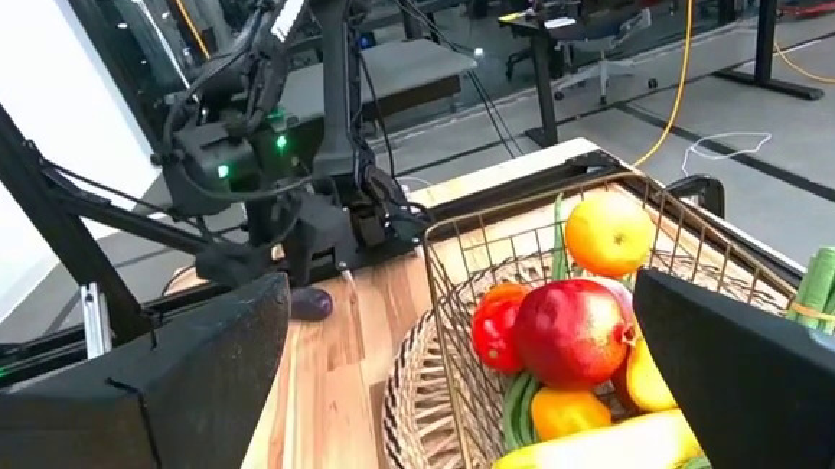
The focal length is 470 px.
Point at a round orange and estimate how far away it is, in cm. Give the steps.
Position in the image: (609, 233)
Endpoints: (566, 220), (650, 248)
Apparent size = sqrt((650 - 566)^2 + (248 - 220)^2) = 89 px
Real size ≈ 7.4 cm
Depth = focal length * real size / apparent size = 470 * 7.4 / 89 = 39.1 cm
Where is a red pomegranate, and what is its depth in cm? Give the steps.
Position in the image: (574, 326)
Endpoints: (514, 333), (632, 333)
Apparent size = 632 - 514 = 118 px
Real size ≈ 8.2 cm
Depth = focal length * real size / apparent size = 470 * 8.2 / 118 = 32.7 cm
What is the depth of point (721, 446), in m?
0.080
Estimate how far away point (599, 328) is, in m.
0.318
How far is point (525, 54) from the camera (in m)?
3.666
